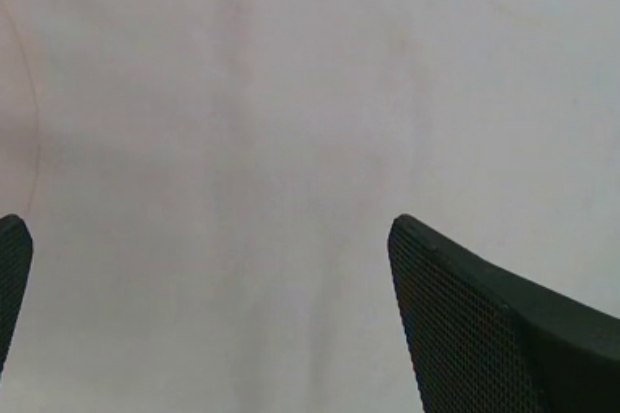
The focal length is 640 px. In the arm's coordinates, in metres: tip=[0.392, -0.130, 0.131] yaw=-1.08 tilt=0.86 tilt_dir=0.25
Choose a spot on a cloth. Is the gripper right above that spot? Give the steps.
Cloth: pixel (208, 15)
Going straight down, the gripper lands at: (143, 187)
Offset right in the picture ≈ 0.027 m
Offset up in the picture ≈ 0.070 m
Picture right, in the arm's axes = (cos(yaw), sin(yaw)) = (cos(-1.08), sin(-1.08)) = (0.471, -0.882)
Picture up, in the arm's axes = (-sin(yaw), cos(yaw)) = (0.882, 0.471)
Move = offset right × picture right + offset up × picture up = 0.027 × (0.471, -0.882) + 0.070 × (0.882, 0.471) = (0.074, 0.009) m
Target = tip + move = (0.392, -0.130) + (0.074, 0.009) = (0.466, -0.121) m
Length of the move = √(0.074² + 0.009²) = 0.075 m
Lined up (within 0.02 m)? 0.075 ≥ 0.02, so no
